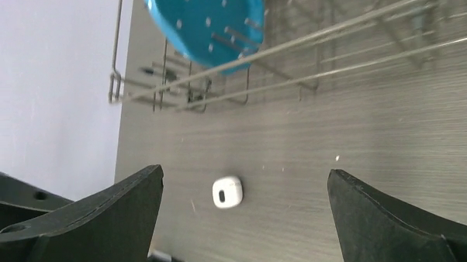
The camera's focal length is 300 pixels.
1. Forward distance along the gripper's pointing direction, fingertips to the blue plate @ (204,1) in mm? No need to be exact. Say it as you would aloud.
Two hundred fifty-four millimetres
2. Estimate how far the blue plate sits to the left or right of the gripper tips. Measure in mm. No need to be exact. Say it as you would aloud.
Forty-nine millimetres left
